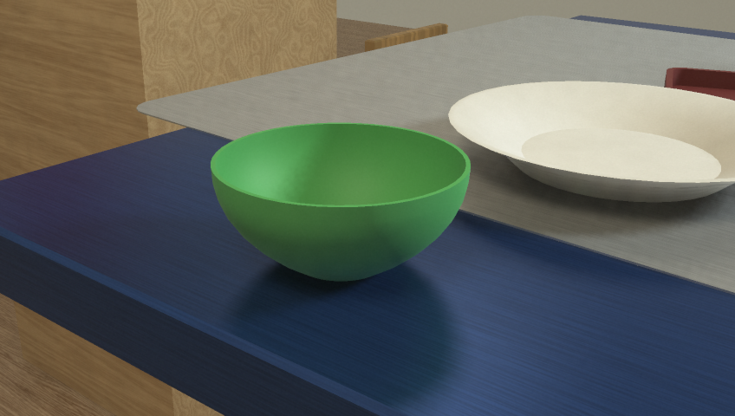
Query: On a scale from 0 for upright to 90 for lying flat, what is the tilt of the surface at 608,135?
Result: 90 degrees
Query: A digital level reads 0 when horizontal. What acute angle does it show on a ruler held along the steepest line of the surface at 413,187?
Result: 57 degrees
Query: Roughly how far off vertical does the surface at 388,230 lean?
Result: 13 degrees
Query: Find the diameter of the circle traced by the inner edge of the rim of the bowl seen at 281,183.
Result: 78mm
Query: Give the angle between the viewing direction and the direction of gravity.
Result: 68 degrees
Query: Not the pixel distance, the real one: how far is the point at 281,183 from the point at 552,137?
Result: 153mm
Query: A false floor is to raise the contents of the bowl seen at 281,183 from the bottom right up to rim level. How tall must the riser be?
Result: 26mm
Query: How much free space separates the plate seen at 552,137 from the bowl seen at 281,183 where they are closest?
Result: 40mm
